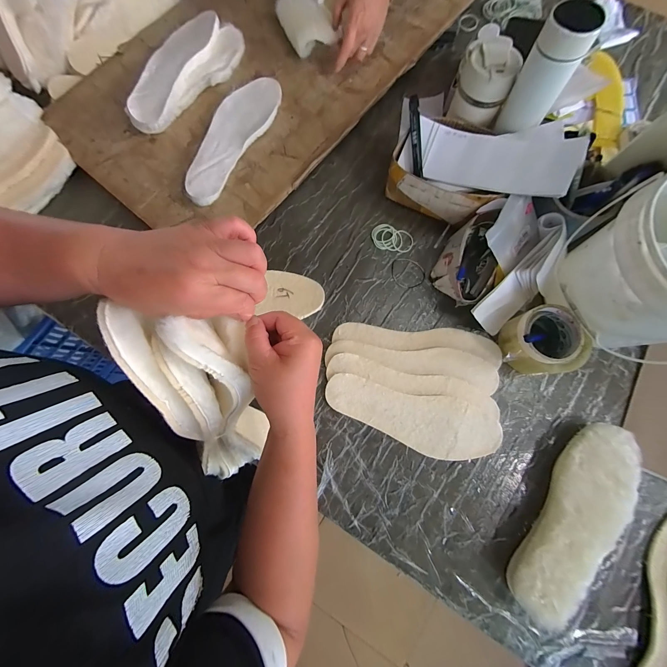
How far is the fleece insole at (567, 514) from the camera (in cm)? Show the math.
Opposite edges: (623, 427), (532, 621)
Real size ≈ 30.3 cm
Apparent size = √((623 - 532)² + (621 - 427)²) = 214 px
Focal length ≈ 290 px
Depth = focal length · real size / apparent size = 290 · 30.3 / 214 = 41.1 cm
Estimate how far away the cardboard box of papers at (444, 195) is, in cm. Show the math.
Opposite edges: (442, 93), (442, 221)
Real size ≈ 23.1 cm
Apparent size = 221 - 93 = 128 px
Depth = focal length · real size / apparent size = 290 · 23.1 / 128 = 52.3 cm
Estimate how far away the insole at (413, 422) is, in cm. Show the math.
Opposite edges: (326, 401), (502, 432)
Real size ≈ 28.4 cm
Apparent size = √((502 - 326)² + (432 - 401)²) = 179 px
Depth = focal length · real size / apparent size = 290 · 28.4 / 179 = 46.0 cm
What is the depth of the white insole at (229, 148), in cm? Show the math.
Opposite edges: (274, 78), (188, 197)
Real size ≈ 28.4 cm
Apparent size = √((274 - 188)² + (197 - 78)²) = 147 px
Depth = focal length · real size / apparent size = 290 · 28.4 / 147 = 56.0 cm
